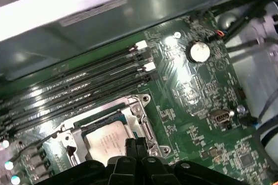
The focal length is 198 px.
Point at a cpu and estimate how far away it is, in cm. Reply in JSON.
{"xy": [107, 138], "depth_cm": 18.4}
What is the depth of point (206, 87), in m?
0.200
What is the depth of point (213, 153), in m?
0.198
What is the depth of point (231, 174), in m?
0.202
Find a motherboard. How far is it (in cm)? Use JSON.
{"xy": [188, 112], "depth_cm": 19.8}
